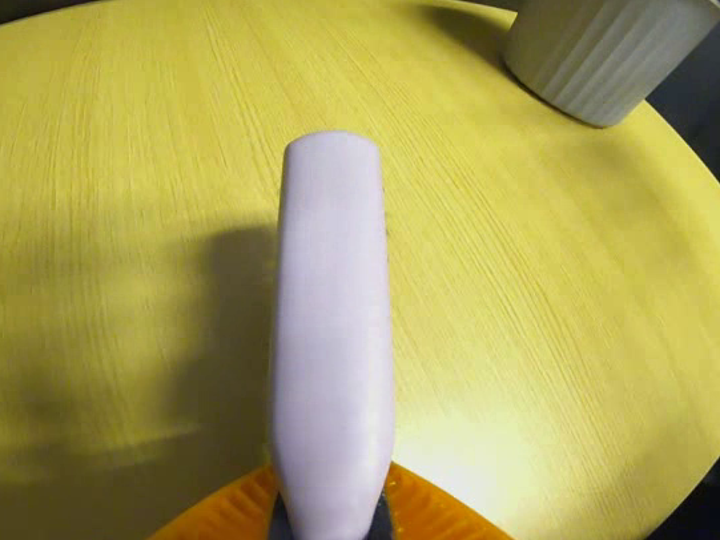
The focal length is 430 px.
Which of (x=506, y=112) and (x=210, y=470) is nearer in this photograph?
(x=210, y=470)

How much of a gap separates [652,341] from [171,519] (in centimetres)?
32.8

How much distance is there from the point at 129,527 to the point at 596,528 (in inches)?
9.98

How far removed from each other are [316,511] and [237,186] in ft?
0.657

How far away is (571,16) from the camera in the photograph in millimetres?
288

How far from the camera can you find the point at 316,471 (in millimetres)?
97

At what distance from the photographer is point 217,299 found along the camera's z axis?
0.660 feet

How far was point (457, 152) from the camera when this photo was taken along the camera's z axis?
0.297 m

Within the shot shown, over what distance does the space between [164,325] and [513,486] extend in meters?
0.201

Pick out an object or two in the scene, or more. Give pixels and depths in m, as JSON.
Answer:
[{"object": "bin", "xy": [604, 31], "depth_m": 0.277}, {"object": "yellow table", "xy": [33, 224], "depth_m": 0.192}]

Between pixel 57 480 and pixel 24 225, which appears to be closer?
pixel 57 480

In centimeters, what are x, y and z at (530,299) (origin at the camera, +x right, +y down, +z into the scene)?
(10.5, 2.0, 24.6)

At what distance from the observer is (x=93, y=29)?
289mm

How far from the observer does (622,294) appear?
271mm

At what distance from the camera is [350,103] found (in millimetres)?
298

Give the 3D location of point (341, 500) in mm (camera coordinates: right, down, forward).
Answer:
(-4, 67, 95)

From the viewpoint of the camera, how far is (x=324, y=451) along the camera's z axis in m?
0.099

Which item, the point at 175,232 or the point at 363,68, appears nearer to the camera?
the point at 175,232
